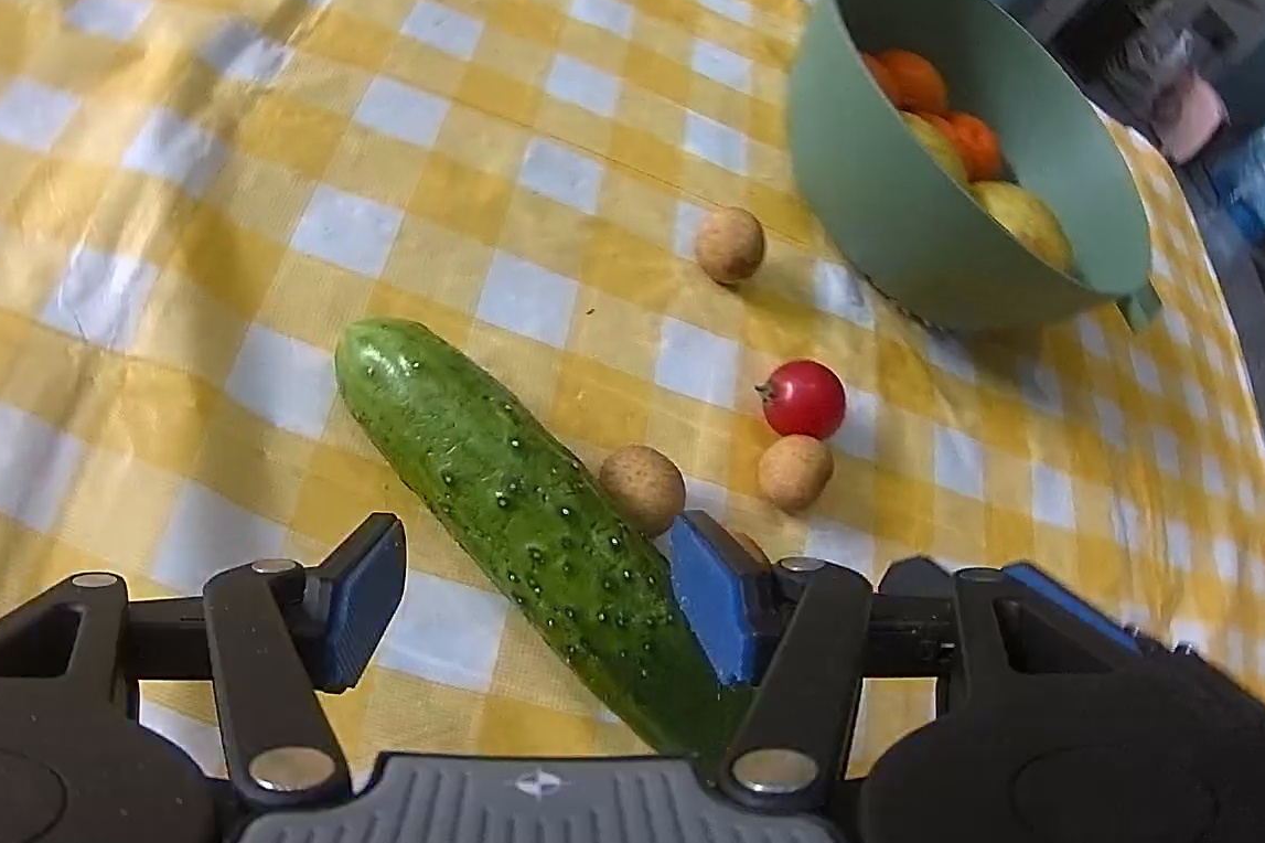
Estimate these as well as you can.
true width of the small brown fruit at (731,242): 2.6 cm.
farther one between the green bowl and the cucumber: The green bowl.
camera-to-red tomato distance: 26.3 cm.
